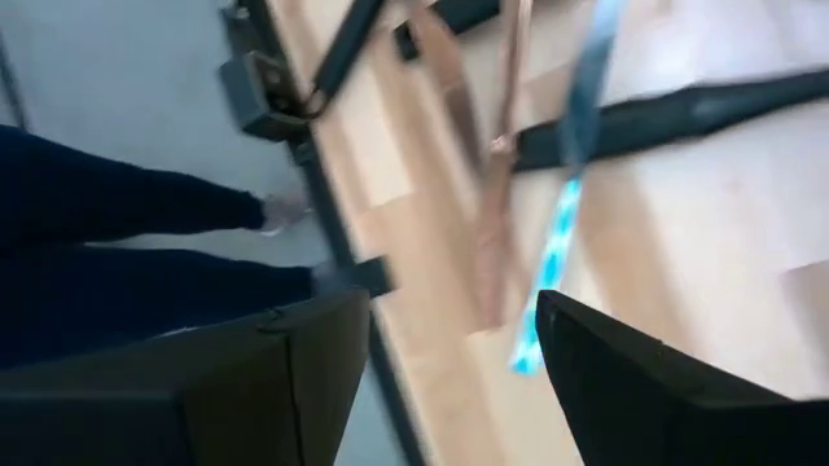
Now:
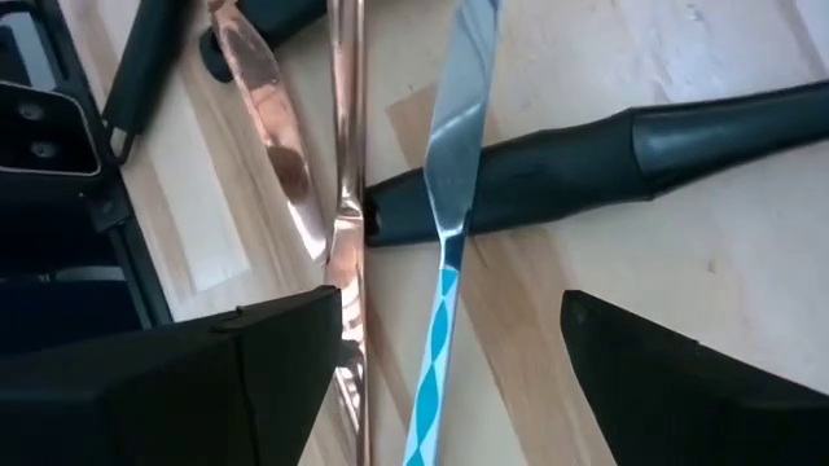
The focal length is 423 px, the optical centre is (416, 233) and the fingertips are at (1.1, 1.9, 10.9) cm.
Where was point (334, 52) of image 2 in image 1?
[503, 42]
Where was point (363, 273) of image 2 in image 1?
[506, 189]
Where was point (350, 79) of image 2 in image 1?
[511, 61]
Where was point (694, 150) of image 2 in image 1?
[725, 112]
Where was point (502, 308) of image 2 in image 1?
[598, 213]
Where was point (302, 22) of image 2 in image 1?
[477, 20]
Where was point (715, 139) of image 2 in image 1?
[737, 105]
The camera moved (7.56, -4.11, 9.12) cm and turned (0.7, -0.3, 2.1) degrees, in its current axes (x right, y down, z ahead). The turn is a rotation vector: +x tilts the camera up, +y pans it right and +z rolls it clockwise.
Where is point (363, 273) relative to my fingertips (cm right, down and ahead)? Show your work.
Same point in image 1: (506, 189)
Lens distortion: small
With the camera's turn undone = (506, 189) rotated by (-0.7, 0.3, -2.1) degrees = (507, 191)
Shift in x = 507 - 363 = 144 px
Pixels from centre = 507 - 416 = 91 px
Depth = (focal length · move right - pixels from centre · move ahead) / shift = (423 · 7.56 - 91 · 9.12) / 144 = (3197.88 - 829.92) / 144 = 2367.96 / 144 = 16.4 cm
Right of the camera = (x - centre x) · depth / focal length = (363 - 416) · 16.4 / 423 = -2.1 cm
Down from the camera = (y - centre y) · depth / focal length = (273 - 233) · 16.4 / 423 = 1.6 cm
From the fingertips = (right, down, depth) - fingertips = (-2.1, 1.6, 16.4) - (1.1, 1.9, 10.9) = (-3.2, -0.3, 5.5) cm
If I closed now, would that point be between the fingertips? no
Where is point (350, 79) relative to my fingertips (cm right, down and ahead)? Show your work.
Same point in image 1: (511, 61)
Lens distortion: small
With the camera's turn undone = (511, 61) rotated by (-0.7, 0.3, -2.1) degrees = (507, 63)
Shift in x = 507 - 350 = 157 px
Pixels from centre = 507 - 416 = 91 px
Depth = (focal length · move right - pixels from centre · move ahead) / shift = (423 · 7.56 - 91 · 9.12) / 157 = (3197.88 - 829.92) / 157 = 2367.96 / 157 = 15.1 cm
Right of the camera = (x - centre x) · depth / focal length = (350 - 416) · 15.1 / 423 = -2.4 cm
Down from the camera = (y - centre y) · depth / focal length = (79 - 233) · 15.1 / 423 = -5.5 cm
From the fingertips = (right, down, depth) - fingertips = (-2.4, -5.5, 15.1) - (1.1, 1.9, 10.9) = (-3.5, -7.4, 4.2) cm
If I closed now, would that point be between the fingertips? no
